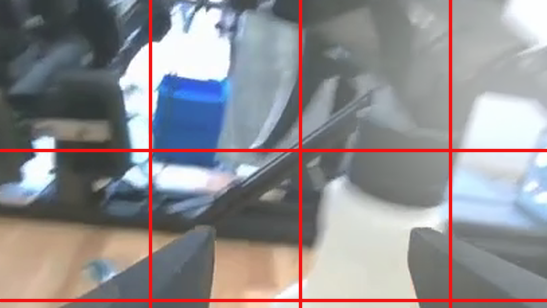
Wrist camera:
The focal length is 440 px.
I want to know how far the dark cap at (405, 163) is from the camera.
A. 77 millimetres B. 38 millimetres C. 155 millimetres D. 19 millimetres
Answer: C.
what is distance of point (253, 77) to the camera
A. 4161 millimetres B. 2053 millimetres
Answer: B.
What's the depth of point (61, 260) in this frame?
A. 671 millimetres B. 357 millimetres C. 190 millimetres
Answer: B.
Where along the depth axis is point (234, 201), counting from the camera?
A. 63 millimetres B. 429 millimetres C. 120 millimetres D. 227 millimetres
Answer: B.
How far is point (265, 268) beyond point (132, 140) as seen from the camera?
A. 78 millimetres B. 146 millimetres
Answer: B.
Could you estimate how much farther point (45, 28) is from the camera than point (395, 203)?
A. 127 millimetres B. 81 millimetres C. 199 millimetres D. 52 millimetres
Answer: A.
